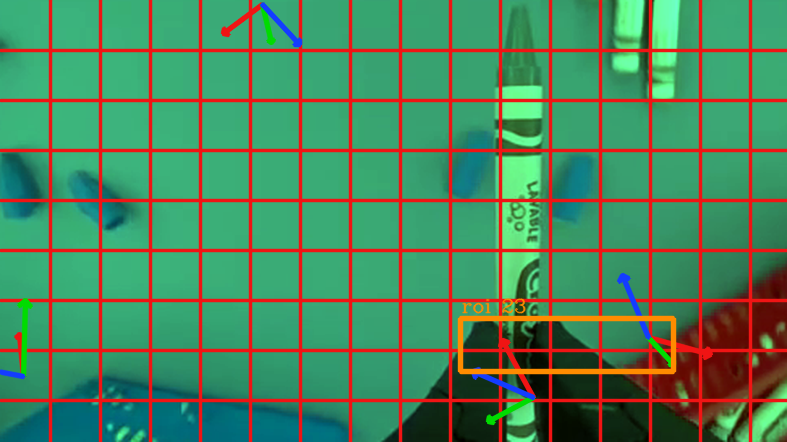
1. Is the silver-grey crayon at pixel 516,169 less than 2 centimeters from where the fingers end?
no
